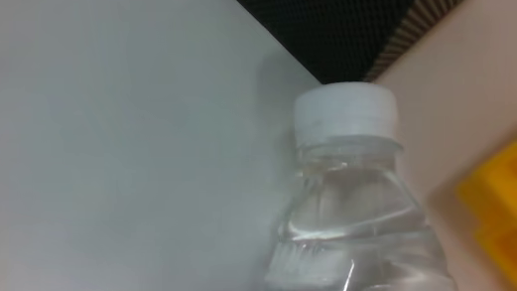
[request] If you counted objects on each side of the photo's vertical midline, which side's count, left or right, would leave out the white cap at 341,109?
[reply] left
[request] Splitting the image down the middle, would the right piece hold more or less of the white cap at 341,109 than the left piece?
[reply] more
